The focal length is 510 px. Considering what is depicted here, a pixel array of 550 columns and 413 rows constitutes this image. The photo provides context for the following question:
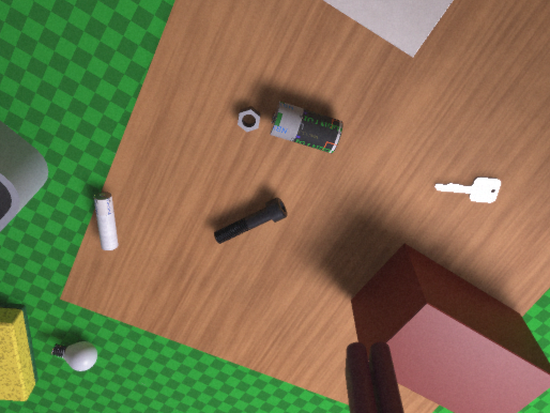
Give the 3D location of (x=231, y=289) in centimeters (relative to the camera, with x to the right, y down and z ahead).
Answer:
(-4.0, 7.7, 47.9)

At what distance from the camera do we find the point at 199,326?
1.647 ft

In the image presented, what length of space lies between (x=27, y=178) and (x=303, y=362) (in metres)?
0.311

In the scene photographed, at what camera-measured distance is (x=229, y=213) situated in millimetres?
439

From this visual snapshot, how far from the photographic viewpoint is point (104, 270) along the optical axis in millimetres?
470

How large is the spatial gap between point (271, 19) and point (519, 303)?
1.130ft

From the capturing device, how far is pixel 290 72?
14.90 inches

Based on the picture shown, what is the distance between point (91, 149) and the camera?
413 millimetres

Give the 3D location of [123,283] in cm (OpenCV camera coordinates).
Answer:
(-14.0, 7.1, 47.7)

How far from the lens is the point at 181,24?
1.190 ft

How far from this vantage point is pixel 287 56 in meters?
0.373

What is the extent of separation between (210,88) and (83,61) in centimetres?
9.5

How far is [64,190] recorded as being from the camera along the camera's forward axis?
43.2cm
